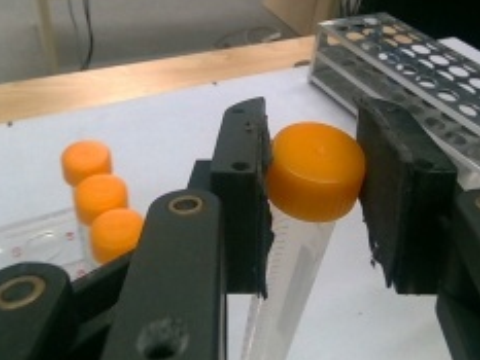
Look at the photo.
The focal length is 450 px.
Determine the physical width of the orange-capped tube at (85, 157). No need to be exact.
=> 2 centimetres
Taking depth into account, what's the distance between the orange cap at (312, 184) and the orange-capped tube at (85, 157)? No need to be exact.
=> 14 centimetres
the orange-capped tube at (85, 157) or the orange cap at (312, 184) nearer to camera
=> The orange cap
